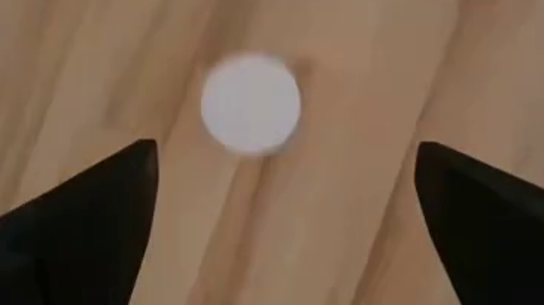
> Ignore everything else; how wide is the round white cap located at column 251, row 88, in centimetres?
4.4 cm
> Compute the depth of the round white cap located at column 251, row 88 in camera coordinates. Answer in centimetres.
21.4 cm
